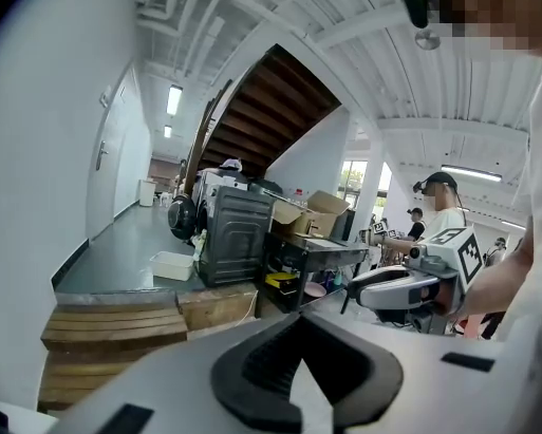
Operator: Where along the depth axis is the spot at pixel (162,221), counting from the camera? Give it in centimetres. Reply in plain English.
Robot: The spot at pixel (162,221) sits 314 centimetres from the camera.
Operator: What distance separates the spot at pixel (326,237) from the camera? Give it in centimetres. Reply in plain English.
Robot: From the lens, the spot at pixel (326,237) is about 168 centimetres away.
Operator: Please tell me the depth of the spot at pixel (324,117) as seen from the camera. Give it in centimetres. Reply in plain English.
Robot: In this image, the depth of the spot at pixel (324,117) is roughly 223 centimetres.
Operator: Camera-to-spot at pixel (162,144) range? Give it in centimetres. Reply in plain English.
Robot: Measured from the camera, the spot at pixel (162,144) is 473 centimetres away.
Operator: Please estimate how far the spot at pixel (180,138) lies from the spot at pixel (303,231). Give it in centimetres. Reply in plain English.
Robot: The spot at pixel (303,231) lies at a distance from the spot at pixel (180,138) of about 559 centimetres.
